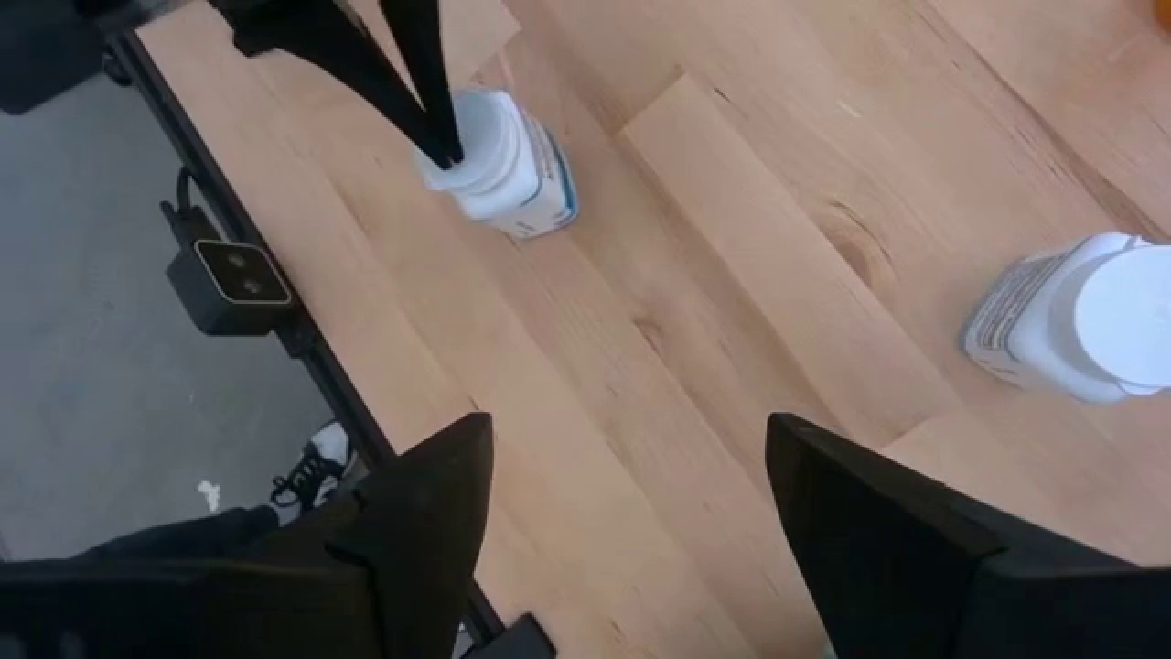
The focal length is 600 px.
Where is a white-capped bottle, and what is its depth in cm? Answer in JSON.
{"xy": [1067, 332], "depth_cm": 17.1}
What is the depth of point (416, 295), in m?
0.327
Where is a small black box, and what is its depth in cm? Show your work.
Pixel: (222, 273)
Endpoints: (200, 240), (258, 333)
Size in the image = √((258 - 200)² + (333 - 240)²) = 110 px
Real size ≈ 5.6 cm
Distance = focal length · real size / size in the image = 600 · 5.6 / 110 = 30.5 cm
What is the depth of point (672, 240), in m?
0.285
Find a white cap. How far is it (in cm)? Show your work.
Pixel: (1124, 295)
Endpoints: (1122, 253), (1122, 387)
Size in the image = 387 - 253 = 134 px
Real size ≈ 3.7 cm
Distance = focal length · real size / size in the image = 600 · 3.7 / 134 = 16.6 cm
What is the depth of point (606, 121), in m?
0.296
